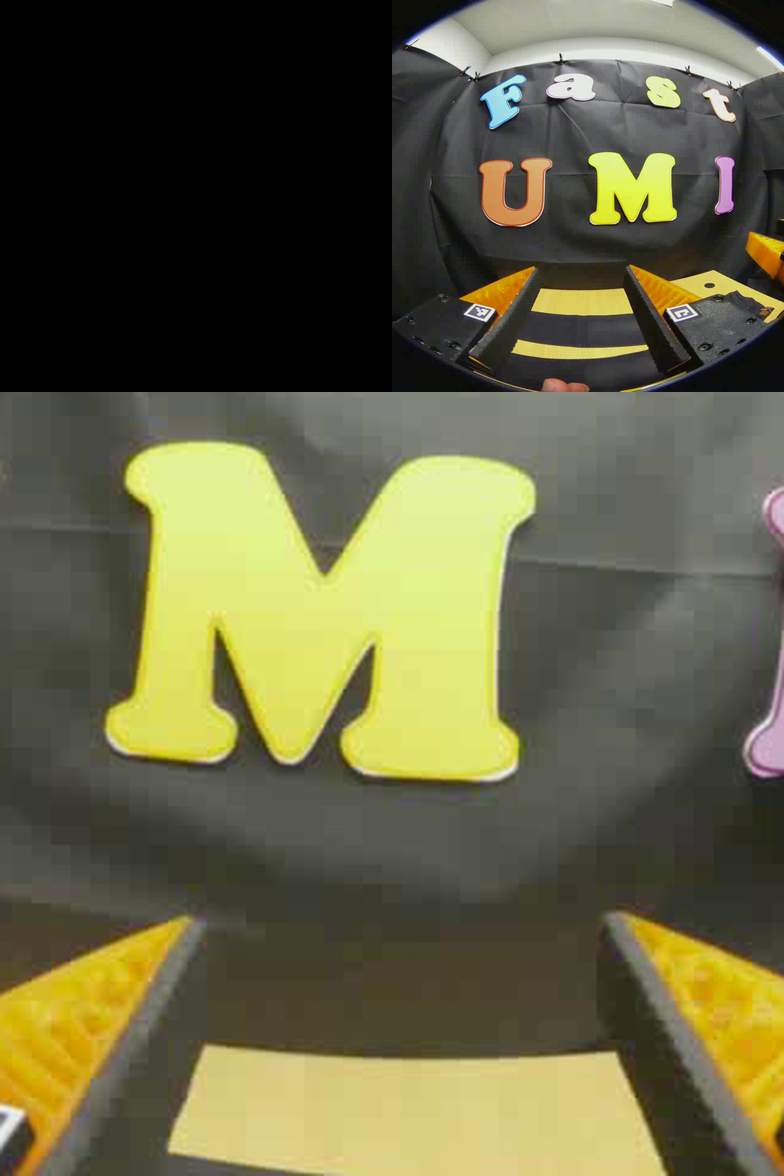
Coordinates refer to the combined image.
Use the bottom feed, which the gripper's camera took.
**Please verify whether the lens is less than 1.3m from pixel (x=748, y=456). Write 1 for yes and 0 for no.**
1

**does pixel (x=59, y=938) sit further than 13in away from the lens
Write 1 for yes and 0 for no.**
1

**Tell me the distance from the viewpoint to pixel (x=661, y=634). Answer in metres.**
Its depth is about 0.631m.

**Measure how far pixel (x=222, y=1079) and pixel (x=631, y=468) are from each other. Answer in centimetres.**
They're about 73.1cm apart.

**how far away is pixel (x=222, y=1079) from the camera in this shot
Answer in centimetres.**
Its depth is about 67.9cm.

